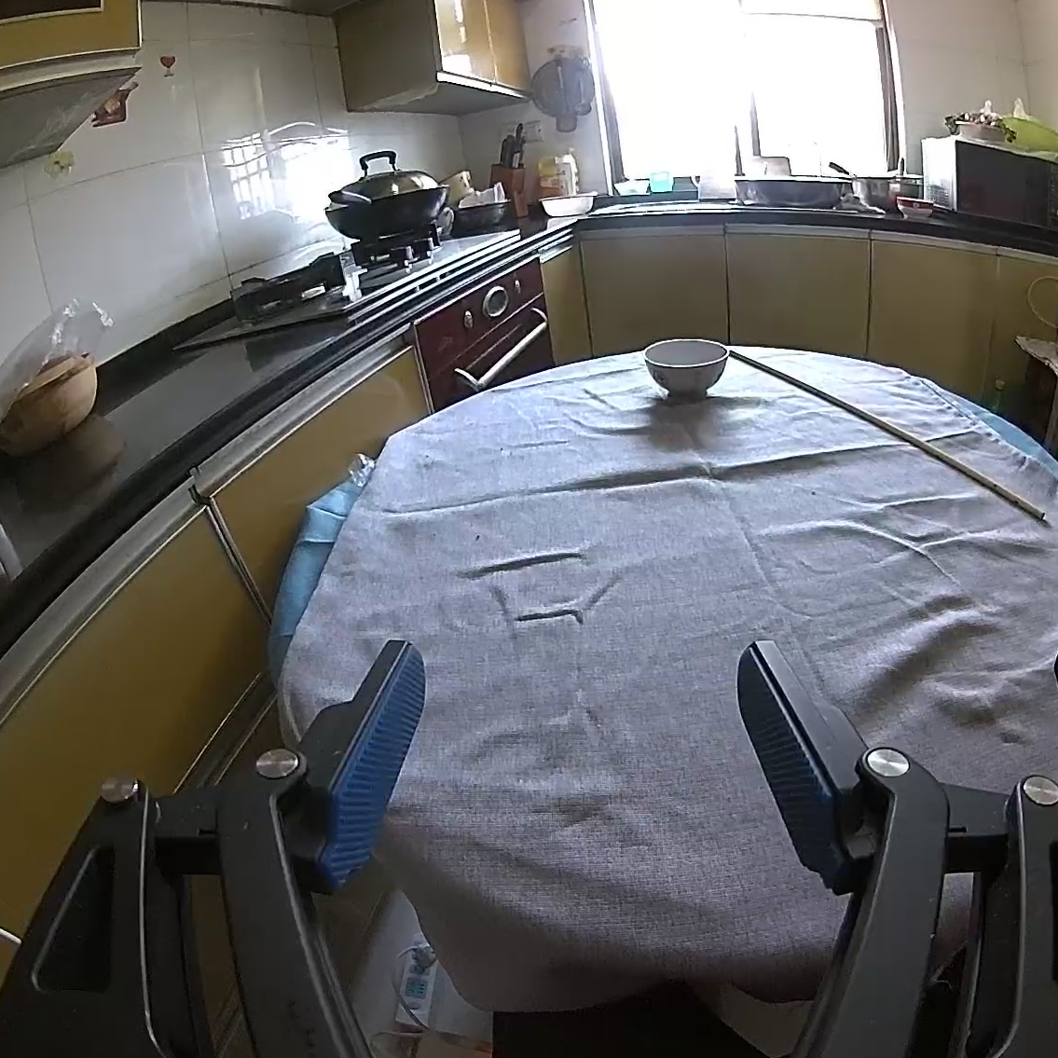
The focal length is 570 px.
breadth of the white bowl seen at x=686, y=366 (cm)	9.8
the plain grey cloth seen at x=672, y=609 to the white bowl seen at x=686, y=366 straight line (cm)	37.7
